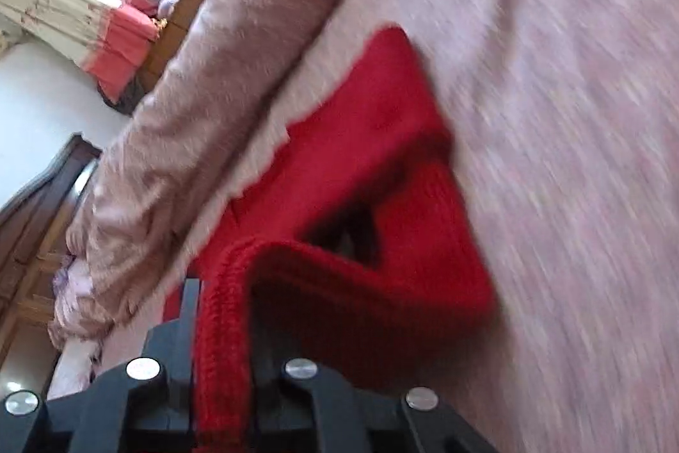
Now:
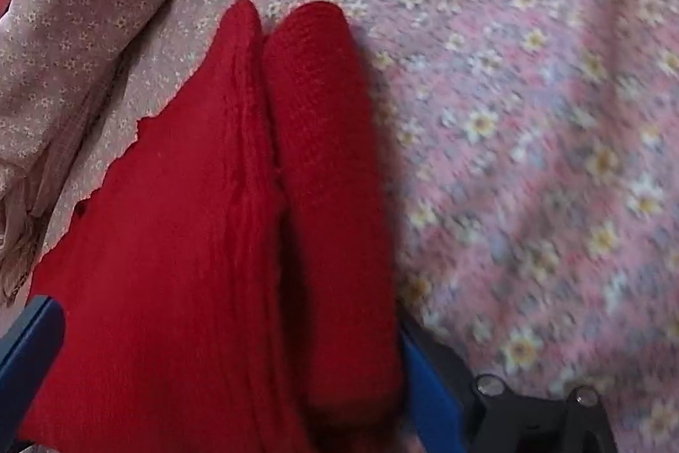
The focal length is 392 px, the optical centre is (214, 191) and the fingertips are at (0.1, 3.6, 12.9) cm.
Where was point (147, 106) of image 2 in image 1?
[293, 120]
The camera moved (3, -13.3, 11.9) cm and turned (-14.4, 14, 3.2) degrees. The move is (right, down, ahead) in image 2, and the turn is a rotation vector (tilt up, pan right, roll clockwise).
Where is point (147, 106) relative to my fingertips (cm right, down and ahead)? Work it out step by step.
Same point in image 1: (293, 120)
Lens distortion: small
With the camera's turn undone = (293, 120) rotated by (14.4, -14, -3.2) degrees = (191, 11)
Disparity in y = 11 - 106 = -95 px
Pixels from centre = 11 - 191 = -180 px
Depth = (focal length * move down - pixels from centre * move ahead) / disparity = (392 * (-13.3) - (-180) * 11.9) / (-95) = (-5213.6 - (-2142)) / (-95) = -3071.6 / (-95) = 32.3 cm
Right of the camera ~ -5.6 cm
Down from the camera ~ -7.2 cm
Offset = (right, down, depth) - fingertips = (-5.6, -7.2, 32.3) - (0.1, 3.6, 12.9) = (-5.7, -10.8, 19.4) cm
If I closed now, would that point be between the fingertips? no
